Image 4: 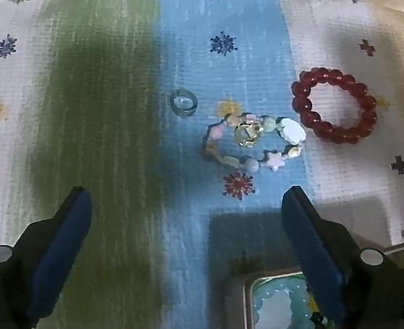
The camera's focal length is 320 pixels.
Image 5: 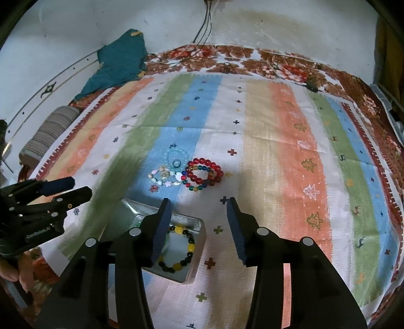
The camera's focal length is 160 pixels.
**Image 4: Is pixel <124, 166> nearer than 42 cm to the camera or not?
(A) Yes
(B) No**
(A)

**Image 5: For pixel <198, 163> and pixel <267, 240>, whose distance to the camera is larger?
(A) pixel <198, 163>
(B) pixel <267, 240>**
(A)

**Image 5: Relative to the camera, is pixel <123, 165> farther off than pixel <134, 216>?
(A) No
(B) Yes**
(B)

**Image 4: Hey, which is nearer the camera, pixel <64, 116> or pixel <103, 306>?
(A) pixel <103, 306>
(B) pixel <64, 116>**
(A)

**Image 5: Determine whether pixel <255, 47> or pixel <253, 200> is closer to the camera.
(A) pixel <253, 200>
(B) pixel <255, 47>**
(A)

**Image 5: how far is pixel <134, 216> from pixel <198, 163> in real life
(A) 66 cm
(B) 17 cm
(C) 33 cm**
(B)

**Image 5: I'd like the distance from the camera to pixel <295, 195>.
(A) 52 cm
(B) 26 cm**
(B)

